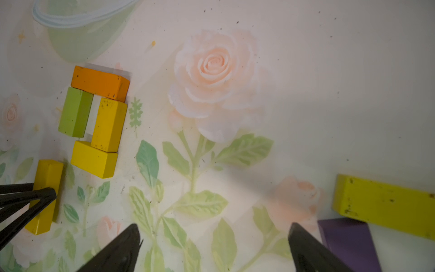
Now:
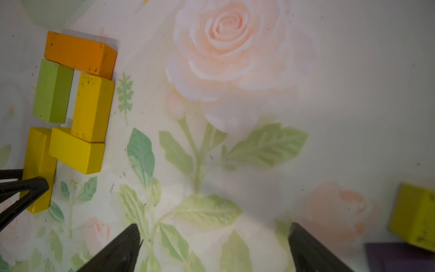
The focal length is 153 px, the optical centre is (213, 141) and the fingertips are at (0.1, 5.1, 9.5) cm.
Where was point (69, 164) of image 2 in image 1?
[88, 170]
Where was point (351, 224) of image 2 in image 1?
[307, 206]
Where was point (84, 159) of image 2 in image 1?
[101, 165]
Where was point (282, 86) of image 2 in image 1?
[254, 106]
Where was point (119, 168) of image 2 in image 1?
[129, 173]
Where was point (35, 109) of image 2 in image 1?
[61, 126]
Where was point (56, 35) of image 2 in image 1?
[82, 69]
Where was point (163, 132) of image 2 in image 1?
[165, 143]
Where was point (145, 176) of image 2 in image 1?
[150, 178]
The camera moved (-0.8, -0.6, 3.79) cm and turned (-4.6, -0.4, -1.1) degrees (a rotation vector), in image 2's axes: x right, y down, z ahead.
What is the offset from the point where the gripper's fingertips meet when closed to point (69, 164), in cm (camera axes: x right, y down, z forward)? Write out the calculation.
Same point in image 1: (88, 170)
Lens distortion: small
Without the rotation = (88, 170) rotated by (4.6, 0.4, 1.1) degrees = (91, 155)
Disparity in x = 91 - 69 = 22 px
Pixels from centre = 91 - 213 = -122 px
Depth = (focal length * move right - pixels from centre * move ahead) / disparity = (153 * (-0.8) - (-122) * 3.79) / 22 = (-122.4 - (-462.38)) / 22 = 339.98 / 22 = 15.5 cm
Right of the camera = (x - centre x) * depth / focal length = (69 - 213) * 15.5 / 153 = -14.6 cm
Down from the camera = (y - centre y) * depth / focal length = (164 - 141) * 15.5 / 153 = 2.3 cm
From the fingertips = (right, down, depth) - fingertips = (-14.6, 2.3, 15.5) - (0.1, 5.1, 9.5) = (-14.7, -2.8, 6.0) cm
If I closed now, would that point be between the fingertips? no
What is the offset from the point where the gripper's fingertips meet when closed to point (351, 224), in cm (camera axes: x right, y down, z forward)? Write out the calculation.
Same point in image 1: (307, 206)
Lens distortion: small
Without the rotation = (307, 206) rotated by (4.6, 0.4, 1.1) degrees = (304, 194)
Disparity in x = 304 - 351 = -47 px
Pixels from centre = 304 - 213 = 91 px
Depth = (focal length * move right - pixels from centre * move ahead) / disparity = (153 * (-0.8) - 91 * 3.79) / (-47) = (-122.4 - 344.89) / (-47) = -467.29 / (-47) = 9.9 cm
Right of the camera: about 9.0 cm
Down from the camera: about 5.0 cm
From the fingertips = (right, down, depth) - fingertips = (9.0, 5.0, 9.9) - (0.1, 5.1, 9.5) = (8.9, -0.1, 0.4) cm
If I closed now, would that point be between the fingertips? no
